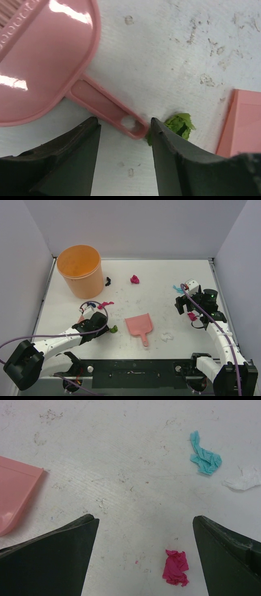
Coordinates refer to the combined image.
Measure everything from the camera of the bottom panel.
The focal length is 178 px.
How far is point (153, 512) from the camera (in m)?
0.296
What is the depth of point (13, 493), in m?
0.273
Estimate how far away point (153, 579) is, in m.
0.277
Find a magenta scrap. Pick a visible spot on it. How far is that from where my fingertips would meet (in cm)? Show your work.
Where the fingertips would meet: at (144, 519), depth ≈ 14.9 cm
Magenta scrap: at (175, 566), depth ≈ 26.7 cm
Ahead = object depth - fingertip depth = 26.7 - 14.9 = 11.8 cm
Right of the fingertips ≈ 4.5 cm
Down from the fingertips ≈ 8.6 cm
Straight-line distance = √(ahead² + right² + down²) = √(11.8² + 4.5² + 8.6²) = 15.3 cm
